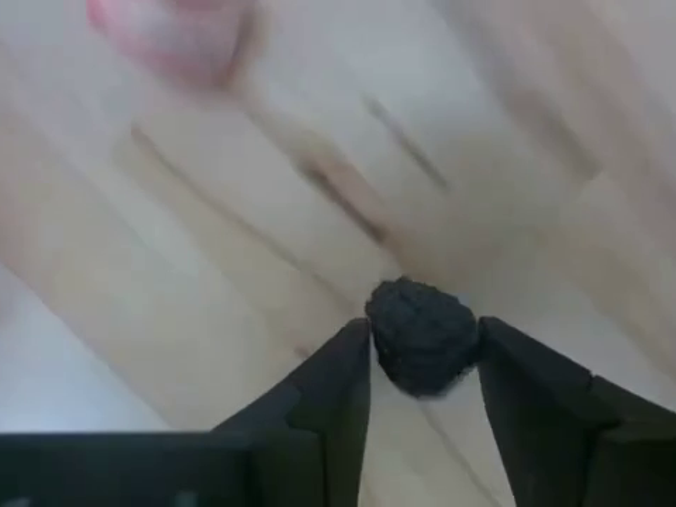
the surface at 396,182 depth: 11 centimeters
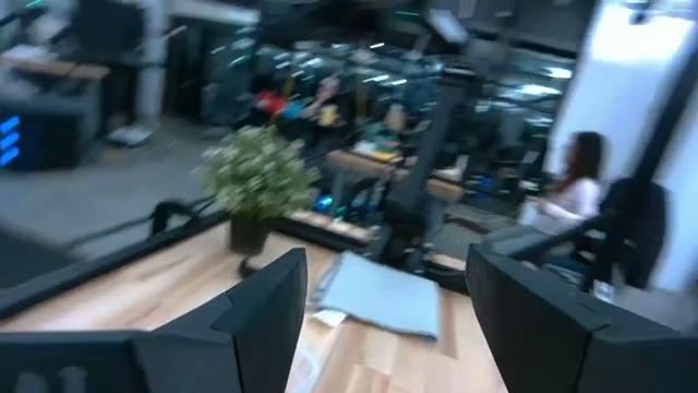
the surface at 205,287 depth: 51 centimeters
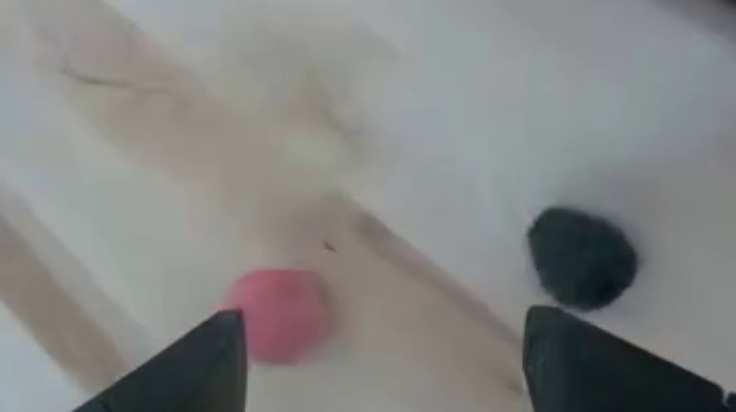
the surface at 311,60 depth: 21 centimeters
